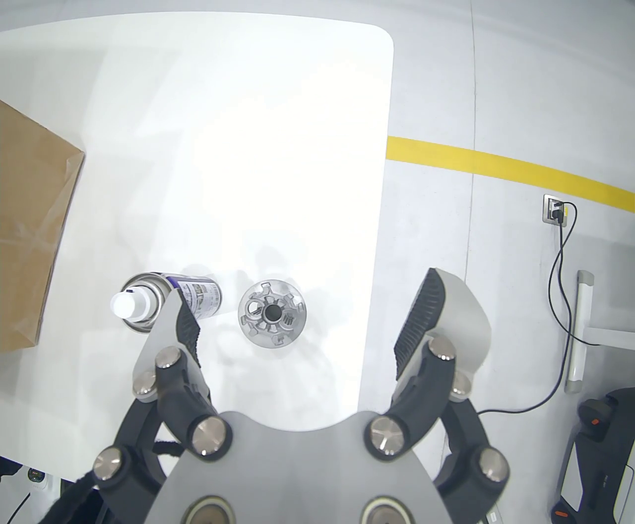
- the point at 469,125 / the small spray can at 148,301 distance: 49.3 inches
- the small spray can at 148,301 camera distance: 5.9 inches
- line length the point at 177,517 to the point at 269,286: 6.3 inches
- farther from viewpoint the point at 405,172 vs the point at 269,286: the point at 405,172
